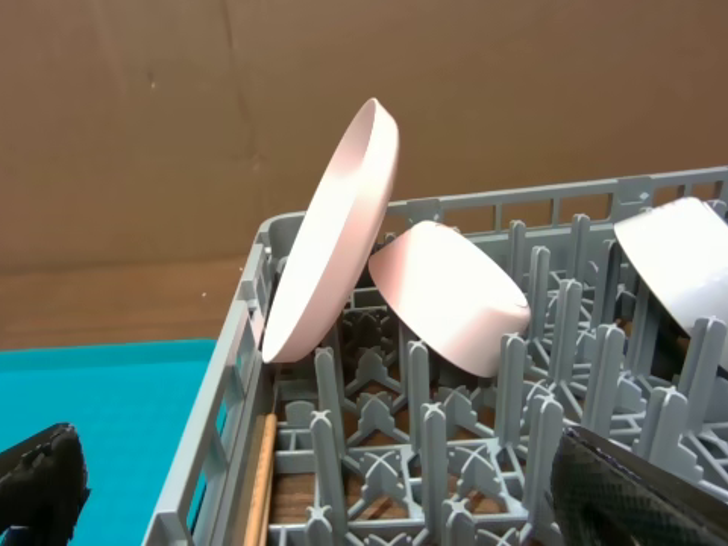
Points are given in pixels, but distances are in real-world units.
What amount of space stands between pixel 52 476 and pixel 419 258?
0.854 feet

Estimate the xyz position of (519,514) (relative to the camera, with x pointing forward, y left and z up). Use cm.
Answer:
(26.6, -8.1, -12.7)

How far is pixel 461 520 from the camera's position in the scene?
25.2 cm

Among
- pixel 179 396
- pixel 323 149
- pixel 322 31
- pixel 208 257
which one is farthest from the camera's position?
pixel 208 257

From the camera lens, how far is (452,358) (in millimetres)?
307

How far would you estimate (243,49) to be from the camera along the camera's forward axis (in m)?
0.53

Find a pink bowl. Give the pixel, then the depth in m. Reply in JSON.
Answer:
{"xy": [449, 296], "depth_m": 0.308}

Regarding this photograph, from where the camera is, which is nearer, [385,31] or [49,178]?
[385,31]

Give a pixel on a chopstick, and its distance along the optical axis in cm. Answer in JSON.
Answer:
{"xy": [261, 478], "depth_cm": 27.7}

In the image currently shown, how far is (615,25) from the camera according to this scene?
0.52m

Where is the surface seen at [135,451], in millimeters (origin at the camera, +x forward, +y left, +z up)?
(339, 164, -128)

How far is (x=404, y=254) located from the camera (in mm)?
324

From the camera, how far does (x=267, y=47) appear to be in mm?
526

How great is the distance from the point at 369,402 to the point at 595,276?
253 millimetres

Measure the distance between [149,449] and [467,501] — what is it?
0.22m

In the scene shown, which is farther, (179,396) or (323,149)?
(323,149)

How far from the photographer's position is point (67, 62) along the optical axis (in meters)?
0.53

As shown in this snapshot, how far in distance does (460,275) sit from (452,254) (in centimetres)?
2.0

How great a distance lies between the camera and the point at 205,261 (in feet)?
2.08
